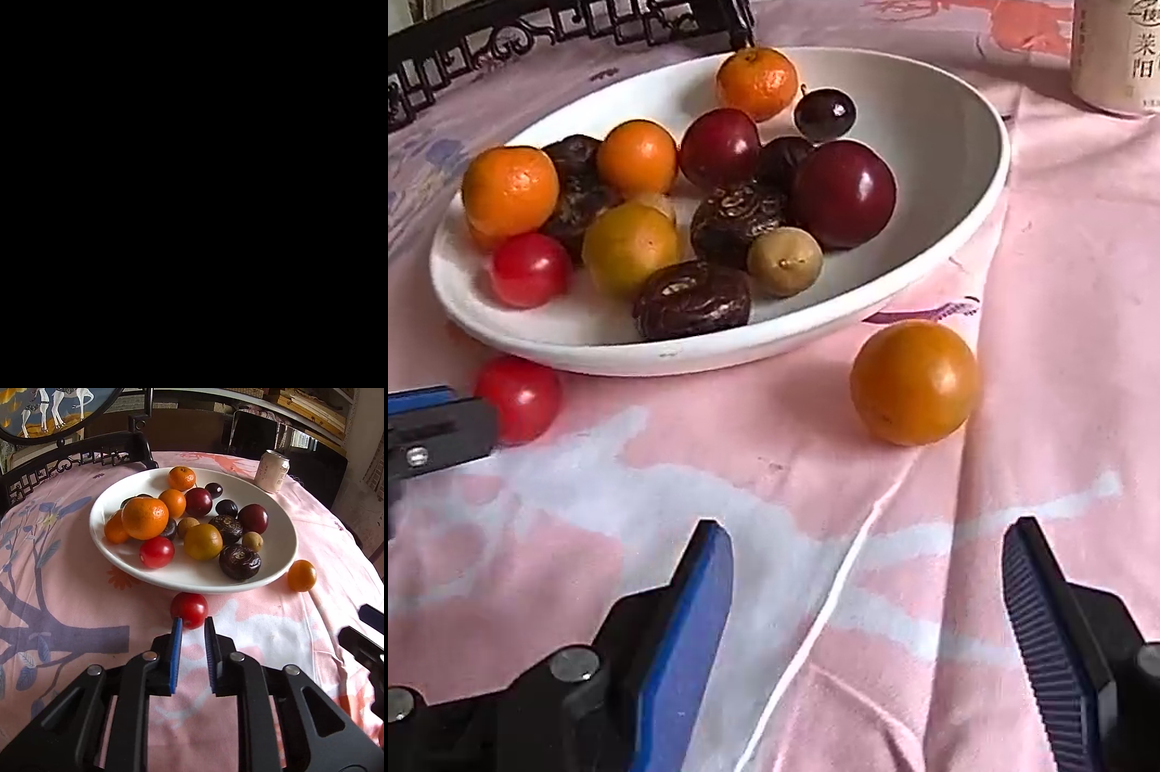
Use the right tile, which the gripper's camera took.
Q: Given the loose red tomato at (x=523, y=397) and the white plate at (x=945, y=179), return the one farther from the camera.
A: the white plate
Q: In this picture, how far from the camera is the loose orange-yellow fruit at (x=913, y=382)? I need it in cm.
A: 18.3 centimeters
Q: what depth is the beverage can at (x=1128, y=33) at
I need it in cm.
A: 31.2 centimeters
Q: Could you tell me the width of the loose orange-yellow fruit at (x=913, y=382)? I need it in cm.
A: 3.8 centimeters
